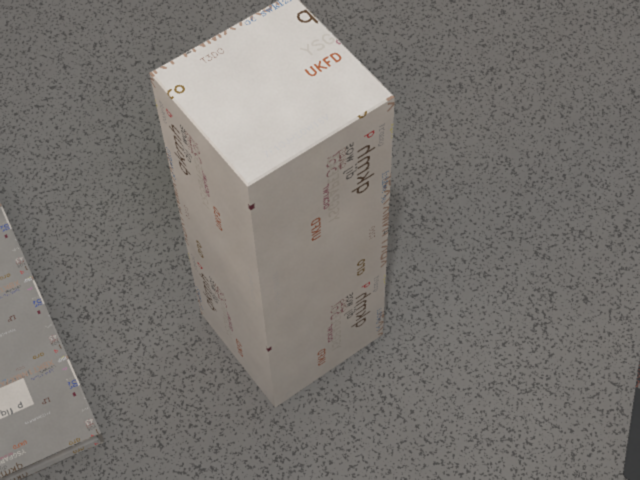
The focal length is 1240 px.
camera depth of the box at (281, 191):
18.3 inches
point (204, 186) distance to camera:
19.6 inches
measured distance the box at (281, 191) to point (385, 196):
2.8 inches
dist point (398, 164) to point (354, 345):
4.7 inches
